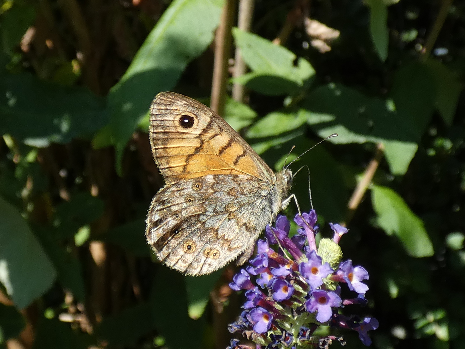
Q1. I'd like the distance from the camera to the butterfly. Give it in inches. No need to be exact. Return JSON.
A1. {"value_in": 6}

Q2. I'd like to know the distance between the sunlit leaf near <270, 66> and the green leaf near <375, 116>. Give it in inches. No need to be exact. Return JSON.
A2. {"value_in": 1}

